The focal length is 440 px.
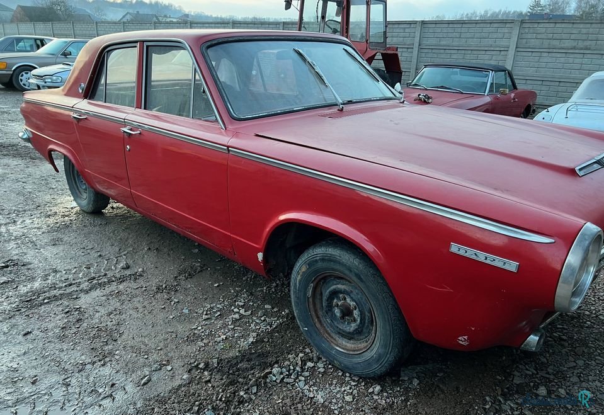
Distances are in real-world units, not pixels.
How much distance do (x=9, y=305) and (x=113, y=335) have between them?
873mm

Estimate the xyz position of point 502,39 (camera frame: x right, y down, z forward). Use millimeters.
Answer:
(5548, -4626, 12109)

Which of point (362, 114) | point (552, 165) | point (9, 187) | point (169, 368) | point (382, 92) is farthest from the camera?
point (9, 187)

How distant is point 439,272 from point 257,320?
142 centimetres

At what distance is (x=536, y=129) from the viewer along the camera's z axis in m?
2.77

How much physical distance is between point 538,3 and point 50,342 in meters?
46.4

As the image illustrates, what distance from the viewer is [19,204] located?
185 inches

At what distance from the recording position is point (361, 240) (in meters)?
1.98

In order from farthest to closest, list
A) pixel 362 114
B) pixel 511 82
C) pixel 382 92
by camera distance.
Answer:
pixel 511 82, pixel 382 92, pixel 362 114

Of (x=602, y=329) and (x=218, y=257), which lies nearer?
(x=602, y=329)

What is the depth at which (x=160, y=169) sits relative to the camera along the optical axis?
2986mm

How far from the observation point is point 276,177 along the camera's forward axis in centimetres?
226

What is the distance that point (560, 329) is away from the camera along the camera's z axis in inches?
106

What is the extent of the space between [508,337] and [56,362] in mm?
2338

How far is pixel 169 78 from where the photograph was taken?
10.2ft

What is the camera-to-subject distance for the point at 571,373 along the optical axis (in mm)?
2318

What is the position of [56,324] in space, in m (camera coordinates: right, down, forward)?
(-1.54, 0.74, 2.76)

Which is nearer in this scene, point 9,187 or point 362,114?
point 362,114

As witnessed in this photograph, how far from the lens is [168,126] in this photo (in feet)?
9.46

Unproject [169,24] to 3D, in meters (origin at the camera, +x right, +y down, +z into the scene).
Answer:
(-6.36, -8.82, 21.09)

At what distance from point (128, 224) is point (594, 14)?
2461 centimetres

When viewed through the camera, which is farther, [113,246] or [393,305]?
[113,246]

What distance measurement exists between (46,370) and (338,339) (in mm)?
1595
